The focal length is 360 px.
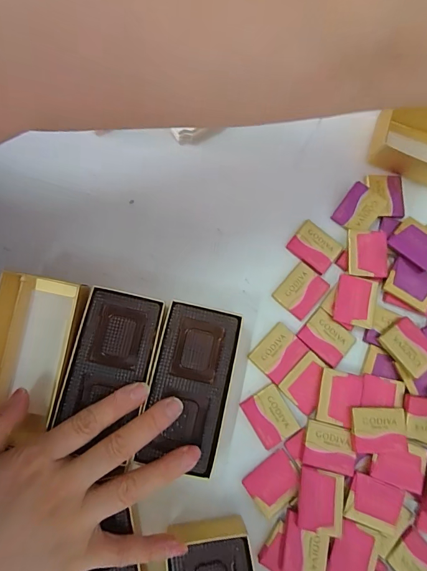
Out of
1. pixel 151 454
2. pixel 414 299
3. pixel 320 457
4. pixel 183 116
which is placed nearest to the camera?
pixel 183 116

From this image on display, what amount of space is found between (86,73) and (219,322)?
175 millimetres

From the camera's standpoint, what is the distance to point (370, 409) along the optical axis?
0.911 feet

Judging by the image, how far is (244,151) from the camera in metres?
0.32

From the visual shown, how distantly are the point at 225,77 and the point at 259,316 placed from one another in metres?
0.18

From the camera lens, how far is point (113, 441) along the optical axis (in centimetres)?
22.7

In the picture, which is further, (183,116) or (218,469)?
(218,469)

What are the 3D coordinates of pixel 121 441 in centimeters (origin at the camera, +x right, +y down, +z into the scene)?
(-5.9, 9.9, 22.8)

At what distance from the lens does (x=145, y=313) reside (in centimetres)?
25.9

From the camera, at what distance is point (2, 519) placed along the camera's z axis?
0.20 m

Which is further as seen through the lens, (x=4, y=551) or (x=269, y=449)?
(x=269, y=449)

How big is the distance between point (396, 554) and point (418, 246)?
0.23 m

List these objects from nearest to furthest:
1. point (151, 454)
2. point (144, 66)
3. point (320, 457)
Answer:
point (144, 66) → point (151, 454) → point (320, 457)

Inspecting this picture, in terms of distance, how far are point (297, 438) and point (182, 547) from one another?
0.11 meters

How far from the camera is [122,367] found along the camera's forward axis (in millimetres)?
254

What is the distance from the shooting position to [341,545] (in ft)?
0.86

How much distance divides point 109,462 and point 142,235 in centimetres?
17.0

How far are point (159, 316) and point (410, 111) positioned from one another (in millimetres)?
289

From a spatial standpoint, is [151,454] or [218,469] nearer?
[151,454]

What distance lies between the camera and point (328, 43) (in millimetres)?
191

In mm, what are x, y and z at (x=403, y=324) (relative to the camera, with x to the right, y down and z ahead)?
(152, 31, 296)

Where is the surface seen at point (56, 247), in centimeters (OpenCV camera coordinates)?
(-13.1, -3.2, 28.9)

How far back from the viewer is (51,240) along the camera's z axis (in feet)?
0.95
